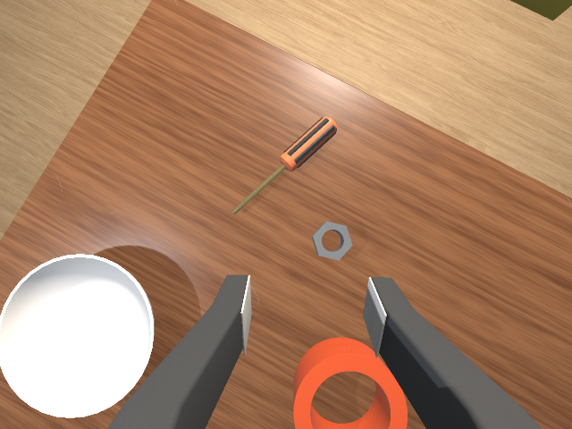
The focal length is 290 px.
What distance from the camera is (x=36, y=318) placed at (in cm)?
31.0

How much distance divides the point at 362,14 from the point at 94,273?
1.309 meters

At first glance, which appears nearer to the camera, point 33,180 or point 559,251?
point 559,251

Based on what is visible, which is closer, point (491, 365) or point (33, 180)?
point (491, 365)

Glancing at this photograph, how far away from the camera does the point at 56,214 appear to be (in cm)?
34.1

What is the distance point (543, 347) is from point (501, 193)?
6.96 inches

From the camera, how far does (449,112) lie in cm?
111.4

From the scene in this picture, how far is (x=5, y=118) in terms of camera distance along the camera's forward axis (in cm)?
113.2

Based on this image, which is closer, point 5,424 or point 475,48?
point 5,424

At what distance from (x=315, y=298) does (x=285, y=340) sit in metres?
0.058

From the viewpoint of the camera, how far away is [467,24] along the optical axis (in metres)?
1.146

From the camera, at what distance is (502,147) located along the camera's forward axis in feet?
3.608

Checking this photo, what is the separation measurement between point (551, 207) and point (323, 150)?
27.4 cm

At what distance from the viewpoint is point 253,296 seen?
0.330 m

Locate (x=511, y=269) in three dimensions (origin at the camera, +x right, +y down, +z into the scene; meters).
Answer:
(0.258, 0.063, 0.330)

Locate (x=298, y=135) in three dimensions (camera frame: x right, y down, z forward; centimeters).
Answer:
(1.4, -9.5, 34.7)

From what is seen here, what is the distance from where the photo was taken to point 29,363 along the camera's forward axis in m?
0.299
